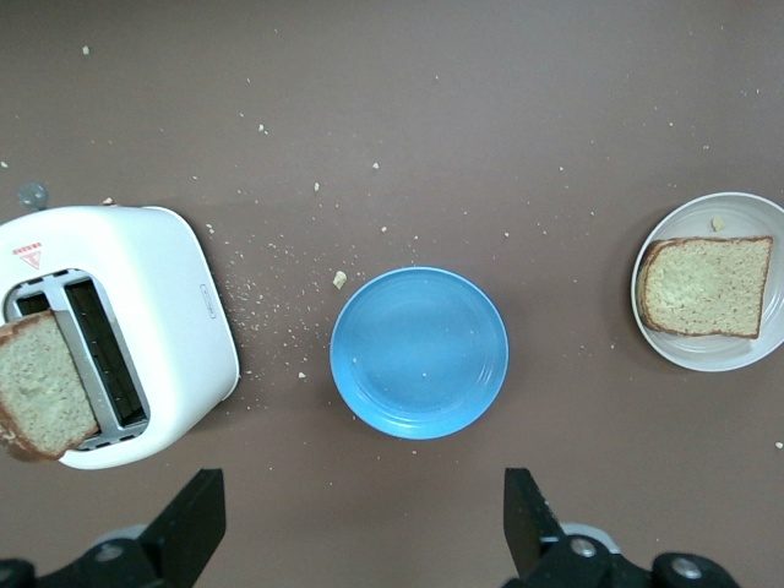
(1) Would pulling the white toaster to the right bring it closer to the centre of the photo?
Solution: yes
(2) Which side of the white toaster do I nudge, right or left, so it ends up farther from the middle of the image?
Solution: right
